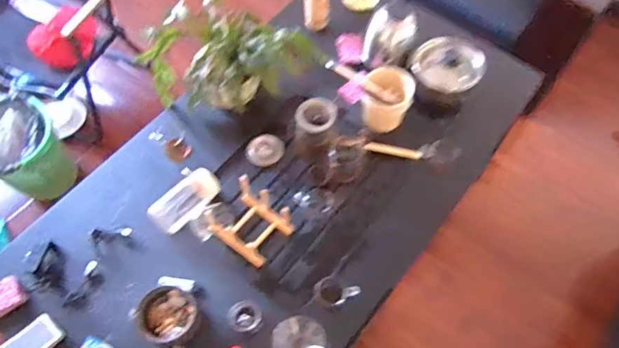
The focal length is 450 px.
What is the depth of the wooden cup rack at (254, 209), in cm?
96.5
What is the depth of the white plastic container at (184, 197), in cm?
97.9
